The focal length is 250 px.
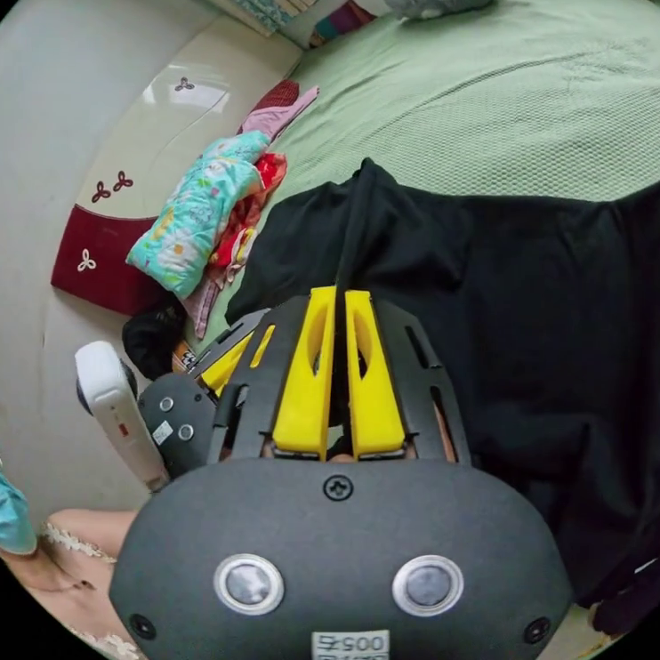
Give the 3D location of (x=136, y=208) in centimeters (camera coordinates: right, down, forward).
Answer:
(-74.8, -42.8, 70.3)

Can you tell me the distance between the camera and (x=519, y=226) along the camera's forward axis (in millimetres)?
192

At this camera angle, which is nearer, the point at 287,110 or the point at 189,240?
the point at 189,240

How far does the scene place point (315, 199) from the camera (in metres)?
0.406

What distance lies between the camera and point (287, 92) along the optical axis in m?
0.708

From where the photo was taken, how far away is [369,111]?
402 mm

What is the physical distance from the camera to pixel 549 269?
0.551 feet

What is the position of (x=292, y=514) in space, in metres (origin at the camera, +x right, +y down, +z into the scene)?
(-0.009, 0.041, 0.046)

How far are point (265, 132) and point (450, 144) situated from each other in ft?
2.670

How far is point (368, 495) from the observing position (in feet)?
0.160

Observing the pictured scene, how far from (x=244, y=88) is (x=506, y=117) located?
1211mm

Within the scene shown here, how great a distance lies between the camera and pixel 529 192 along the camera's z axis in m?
0.188

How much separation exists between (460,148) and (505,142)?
2.56 inches

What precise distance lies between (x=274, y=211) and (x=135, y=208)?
2.167 ft

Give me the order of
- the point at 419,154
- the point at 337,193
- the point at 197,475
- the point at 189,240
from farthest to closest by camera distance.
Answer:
1. the point at 189,240
2. the point at 337,193
3. the point at 419,154
4. the point at 197,475

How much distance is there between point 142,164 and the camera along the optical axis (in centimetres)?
65.7

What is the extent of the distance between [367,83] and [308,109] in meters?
0.275

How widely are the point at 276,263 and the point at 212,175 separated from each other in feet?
1.282

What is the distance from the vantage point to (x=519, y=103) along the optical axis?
7.22 inches

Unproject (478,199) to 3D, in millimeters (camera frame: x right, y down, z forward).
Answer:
(166, -143, 221)

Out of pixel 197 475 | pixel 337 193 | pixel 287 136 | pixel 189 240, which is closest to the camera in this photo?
pixel 197 475

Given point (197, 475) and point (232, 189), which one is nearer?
point (197, 475)
